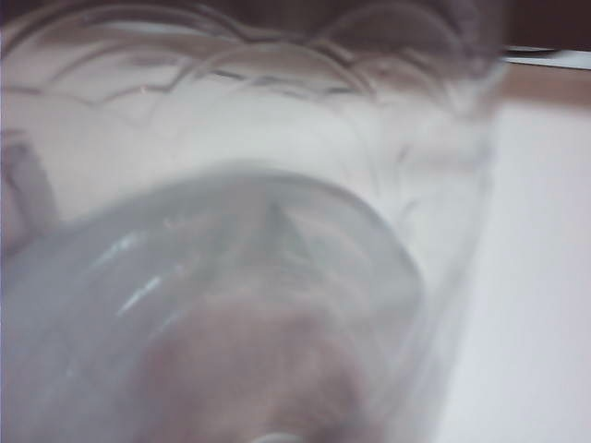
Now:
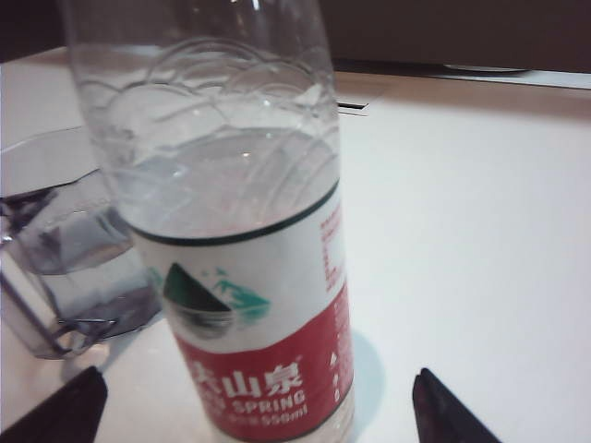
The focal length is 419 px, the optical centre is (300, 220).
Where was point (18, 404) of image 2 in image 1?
out of view
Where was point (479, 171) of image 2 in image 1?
[509, 179]
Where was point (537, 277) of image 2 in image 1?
out of view
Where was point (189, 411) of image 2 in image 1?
out of view
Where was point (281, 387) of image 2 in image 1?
out of view
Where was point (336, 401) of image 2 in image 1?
out of view
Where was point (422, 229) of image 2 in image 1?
[438, 262]
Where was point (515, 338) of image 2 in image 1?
out of view
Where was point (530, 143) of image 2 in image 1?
[570, 142]
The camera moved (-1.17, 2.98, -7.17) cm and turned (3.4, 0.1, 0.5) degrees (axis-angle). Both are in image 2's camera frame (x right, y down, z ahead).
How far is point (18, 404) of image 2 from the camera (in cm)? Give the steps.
Match in image 1: out of view, so can't triangulate
Depth by eye ≈ 21.6 cm
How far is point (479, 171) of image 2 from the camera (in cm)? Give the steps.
Match in image 1: (509, 179)
Lens distortion: small
With the camera's turn undone = (509, 179) rotated by (-3.4, -0.1, -0.5) degrees = (507, 202)
Parallax in y = 202 - 171 = 31 px
Pixels from centre = 202 - 220 = -18 px
Depth = (focal length · move down - pixels from centre · move ahead) / parallax = (419 · 2.98 - (-18) · (-7.17)) / 31 = (1248.62 - 129.06) / 31 = 1119.56 / 31 = 36.1 cm
